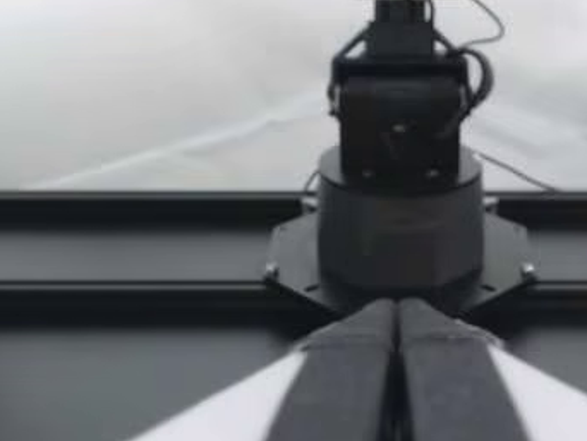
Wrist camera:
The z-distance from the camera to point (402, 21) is 691 mm.
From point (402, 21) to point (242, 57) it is 401 mm.
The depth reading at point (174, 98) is 1078 mm.
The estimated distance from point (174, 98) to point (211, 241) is 211 mm.
